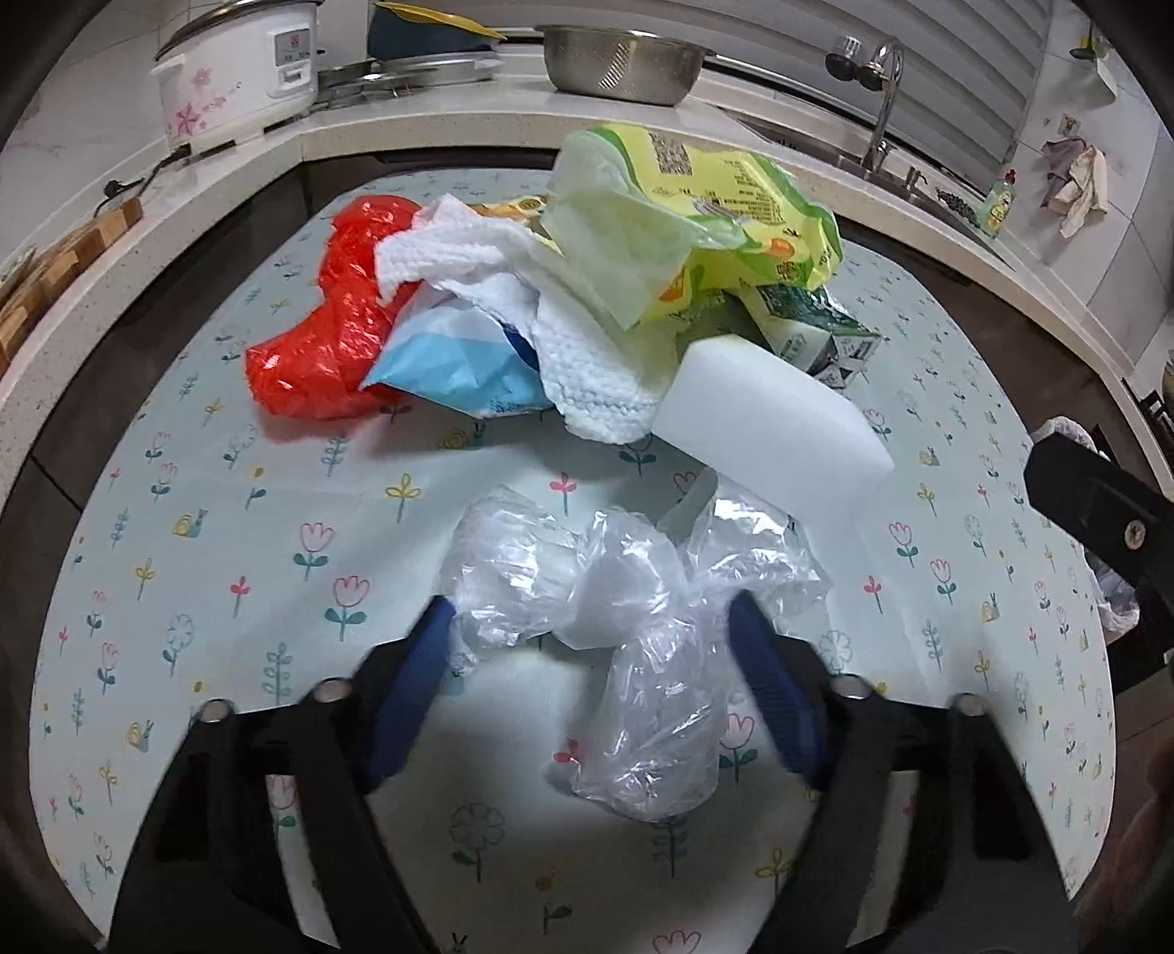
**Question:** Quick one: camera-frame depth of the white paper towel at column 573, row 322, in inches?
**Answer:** 6.1 in.

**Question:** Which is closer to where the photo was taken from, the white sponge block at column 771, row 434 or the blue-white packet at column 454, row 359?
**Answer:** The white sponge block.

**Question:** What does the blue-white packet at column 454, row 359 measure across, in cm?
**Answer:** 3.8 cm.

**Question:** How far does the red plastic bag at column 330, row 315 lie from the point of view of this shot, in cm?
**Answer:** 15.7 cm.

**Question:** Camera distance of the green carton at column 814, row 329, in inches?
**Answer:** 7.7 in.

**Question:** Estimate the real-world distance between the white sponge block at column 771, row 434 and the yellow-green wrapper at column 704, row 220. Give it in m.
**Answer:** 0.069 m.

